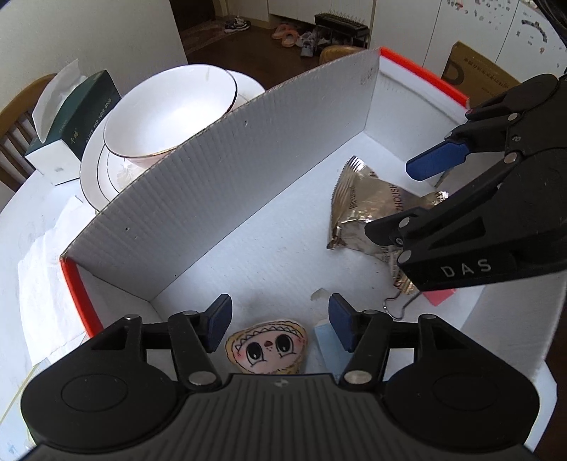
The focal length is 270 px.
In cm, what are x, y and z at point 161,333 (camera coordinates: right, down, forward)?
(-4.5, 3.7, 8.9)

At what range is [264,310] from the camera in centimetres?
19.5

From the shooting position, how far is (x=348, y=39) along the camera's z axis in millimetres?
1406

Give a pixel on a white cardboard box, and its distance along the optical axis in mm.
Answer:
(226, 184), 174 mm

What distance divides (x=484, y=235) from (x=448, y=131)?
0.524ft

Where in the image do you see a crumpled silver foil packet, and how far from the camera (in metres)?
[365, 205], 0.181 metres

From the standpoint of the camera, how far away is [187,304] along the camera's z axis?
0.198 meters

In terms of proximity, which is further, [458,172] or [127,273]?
[458,172]

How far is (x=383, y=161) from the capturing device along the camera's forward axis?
0.248m

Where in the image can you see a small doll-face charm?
(268,351)

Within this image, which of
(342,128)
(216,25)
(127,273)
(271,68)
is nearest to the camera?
(127,273)

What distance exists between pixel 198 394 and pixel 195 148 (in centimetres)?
12.1

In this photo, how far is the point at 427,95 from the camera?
16.9 cm

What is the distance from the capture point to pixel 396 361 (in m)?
0.168

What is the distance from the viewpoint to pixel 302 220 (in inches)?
8.84

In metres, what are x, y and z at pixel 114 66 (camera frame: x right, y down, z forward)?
(-0.632, -0.647, 0.708)

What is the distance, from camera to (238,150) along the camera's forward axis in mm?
159

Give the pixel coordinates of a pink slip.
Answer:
[441, 296]

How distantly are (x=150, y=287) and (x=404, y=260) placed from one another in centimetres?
17.6

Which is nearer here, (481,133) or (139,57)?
(481,133)

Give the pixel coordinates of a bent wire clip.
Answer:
(397,308)

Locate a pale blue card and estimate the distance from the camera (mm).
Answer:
(326, 340), 155 mm

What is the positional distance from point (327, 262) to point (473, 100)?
4.856 ft
